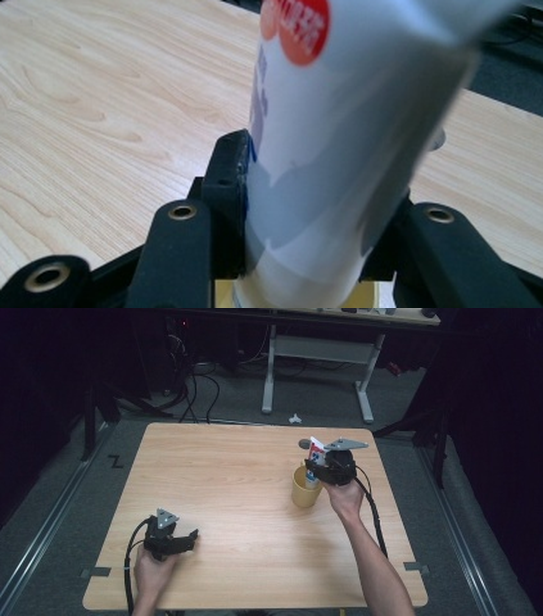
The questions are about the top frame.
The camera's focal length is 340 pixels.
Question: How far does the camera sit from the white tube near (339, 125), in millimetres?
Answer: Maybe 51 millimetres.

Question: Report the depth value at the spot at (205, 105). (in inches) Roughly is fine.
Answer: Somewhere near 13 inches.

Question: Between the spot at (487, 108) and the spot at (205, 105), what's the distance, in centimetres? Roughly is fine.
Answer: ~28 centimetres

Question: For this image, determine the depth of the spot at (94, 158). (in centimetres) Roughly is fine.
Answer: That's 29 centimetres.

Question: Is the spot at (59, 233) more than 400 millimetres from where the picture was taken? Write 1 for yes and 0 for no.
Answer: 0

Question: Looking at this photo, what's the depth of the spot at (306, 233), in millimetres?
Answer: Estimated at 65 millimetres.

